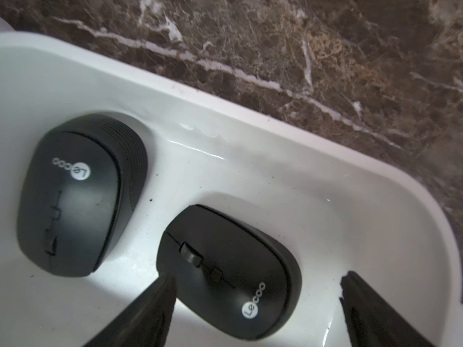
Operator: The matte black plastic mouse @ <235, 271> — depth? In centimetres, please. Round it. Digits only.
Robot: 12
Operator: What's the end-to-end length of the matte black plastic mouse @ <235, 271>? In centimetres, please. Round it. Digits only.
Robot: 9
